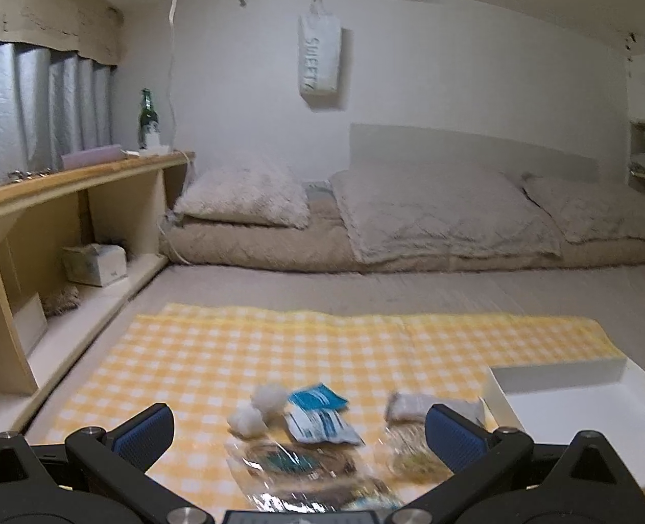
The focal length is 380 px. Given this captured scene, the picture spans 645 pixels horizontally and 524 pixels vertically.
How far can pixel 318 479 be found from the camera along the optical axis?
0.354 m

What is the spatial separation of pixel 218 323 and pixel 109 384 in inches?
10.32

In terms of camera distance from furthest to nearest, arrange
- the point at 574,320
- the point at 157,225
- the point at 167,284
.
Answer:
the point at 157,225
the point at 167,284
the point at 574,320

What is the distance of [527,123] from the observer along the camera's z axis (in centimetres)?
133.3

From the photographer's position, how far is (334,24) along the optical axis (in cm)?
111.3

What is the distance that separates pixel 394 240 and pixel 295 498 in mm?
812

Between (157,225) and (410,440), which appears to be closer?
(410,440)

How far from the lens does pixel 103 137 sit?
116.7cm

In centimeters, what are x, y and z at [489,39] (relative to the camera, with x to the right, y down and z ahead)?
(66.4, -90.9, 122.0)

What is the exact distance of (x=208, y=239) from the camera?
1.005 metres

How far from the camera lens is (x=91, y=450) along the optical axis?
0.071 metres

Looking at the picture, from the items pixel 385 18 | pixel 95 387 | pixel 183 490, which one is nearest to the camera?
pixel 183 490

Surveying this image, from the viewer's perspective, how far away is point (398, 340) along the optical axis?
678mm

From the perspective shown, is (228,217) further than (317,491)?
Yes

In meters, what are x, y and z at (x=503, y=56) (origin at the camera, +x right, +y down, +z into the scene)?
(0.724, -0.848, 1.245)

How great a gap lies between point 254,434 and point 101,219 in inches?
35.03

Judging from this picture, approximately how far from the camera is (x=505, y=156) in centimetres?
137.0

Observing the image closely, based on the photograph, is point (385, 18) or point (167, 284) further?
point (385, 18)

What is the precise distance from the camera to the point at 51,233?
77.6cm

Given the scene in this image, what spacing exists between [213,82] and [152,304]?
2.904 feet

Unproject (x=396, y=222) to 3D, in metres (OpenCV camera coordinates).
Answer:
(0.209, -0.114, 1.061)

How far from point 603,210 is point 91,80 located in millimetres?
1857

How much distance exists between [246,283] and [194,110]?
0.756m
